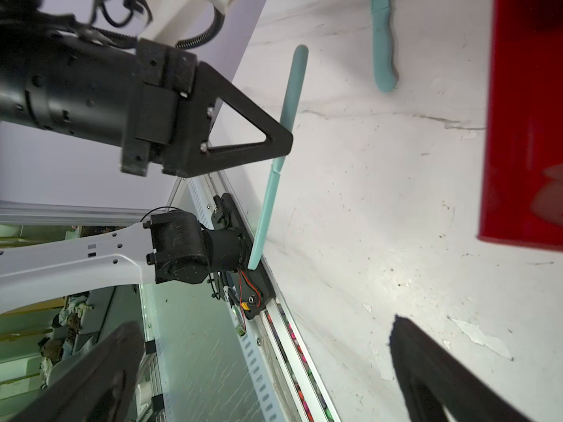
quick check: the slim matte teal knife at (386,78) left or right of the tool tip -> Right
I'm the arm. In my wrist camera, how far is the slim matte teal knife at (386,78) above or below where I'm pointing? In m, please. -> 0.056 meters up
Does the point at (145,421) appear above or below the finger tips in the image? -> Below
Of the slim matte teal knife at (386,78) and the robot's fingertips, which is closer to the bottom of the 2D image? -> The robot's fingertips
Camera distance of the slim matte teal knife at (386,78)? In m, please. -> 0.272 meters
